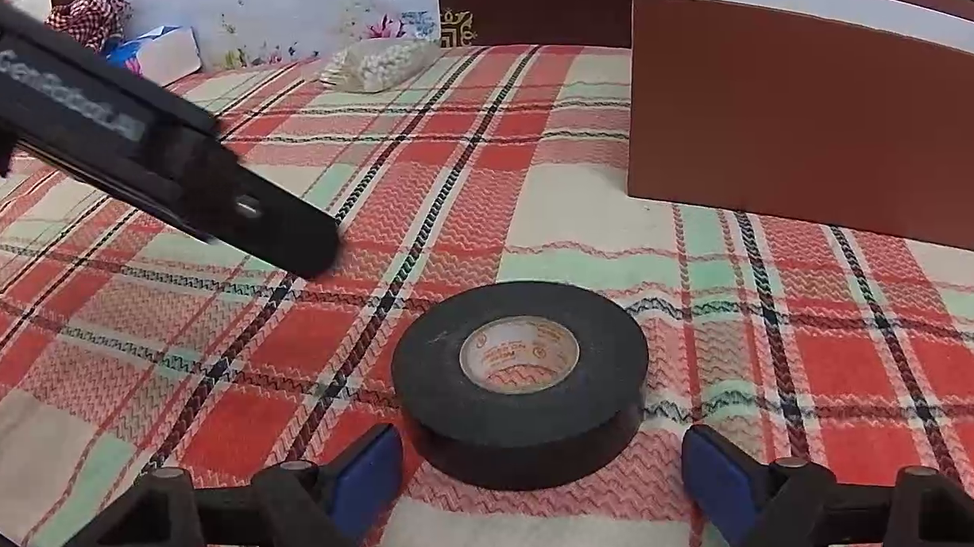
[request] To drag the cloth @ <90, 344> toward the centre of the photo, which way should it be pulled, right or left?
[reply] right
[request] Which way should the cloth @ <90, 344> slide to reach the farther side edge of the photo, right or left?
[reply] right
